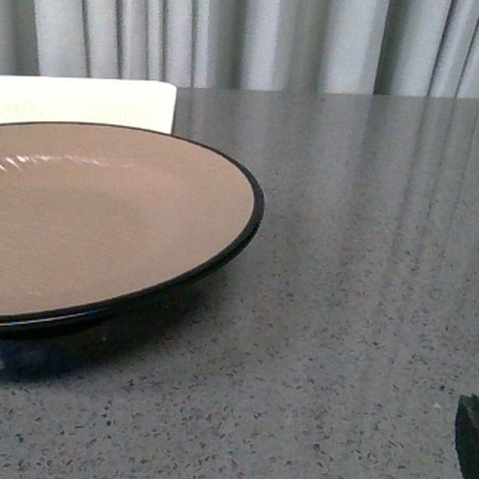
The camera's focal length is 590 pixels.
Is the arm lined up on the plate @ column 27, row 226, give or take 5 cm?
no
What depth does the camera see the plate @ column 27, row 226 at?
approx. 31.4 cm
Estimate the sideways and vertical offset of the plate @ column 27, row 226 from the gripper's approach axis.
left: 8.0 cm / down: 6.2 cm
